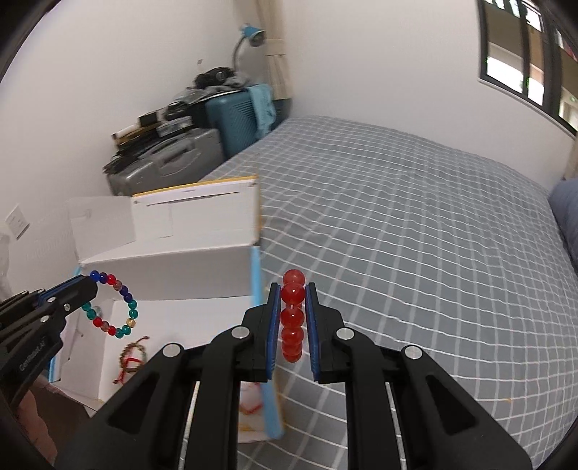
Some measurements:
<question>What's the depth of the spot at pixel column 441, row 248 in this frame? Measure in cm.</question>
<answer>43.9</answer>
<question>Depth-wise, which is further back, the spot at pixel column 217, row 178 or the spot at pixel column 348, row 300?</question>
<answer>spot at pixel column 217, row 178</answer>
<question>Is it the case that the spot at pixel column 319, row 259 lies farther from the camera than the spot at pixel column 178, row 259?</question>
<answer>yes</answer>
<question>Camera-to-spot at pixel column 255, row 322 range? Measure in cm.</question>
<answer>8.3</answer>
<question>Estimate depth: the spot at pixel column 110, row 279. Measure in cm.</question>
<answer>13.7</answer>
